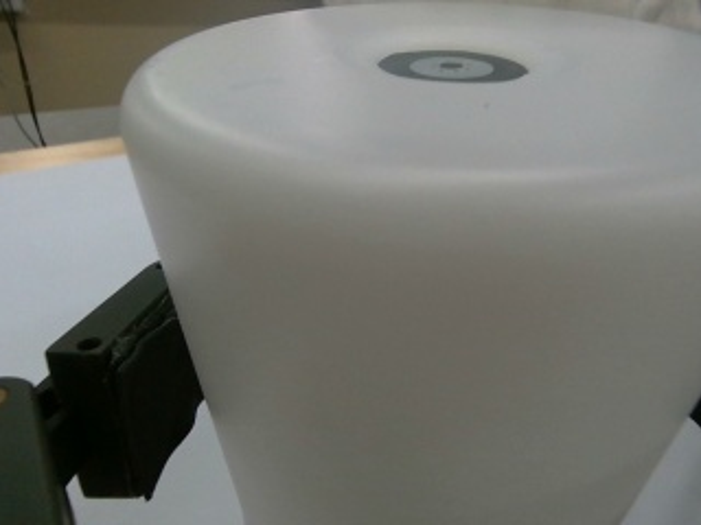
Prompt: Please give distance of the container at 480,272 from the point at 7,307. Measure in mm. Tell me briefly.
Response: Best guess: 274 millimetres.

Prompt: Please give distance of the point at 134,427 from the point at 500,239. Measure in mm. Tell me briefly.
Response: Best guess: 60 millimetres.

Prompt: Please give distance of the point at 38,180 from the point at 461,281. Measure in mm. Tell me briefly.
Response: Best guess: 398 millimetres.

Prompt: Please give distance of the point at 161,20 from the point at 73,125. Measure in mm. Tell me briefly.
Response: Best guess: 406 millimetres.

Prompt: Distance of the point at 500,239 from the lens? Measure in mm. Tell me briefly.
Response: The depth is 37 millimetres.

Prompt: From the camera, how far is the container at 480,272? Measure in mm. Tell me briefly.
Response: I'd say 39 millimetres.

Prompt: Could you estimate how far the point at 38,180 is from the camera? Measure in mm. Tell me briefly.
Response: Roughly 354 millimetres.

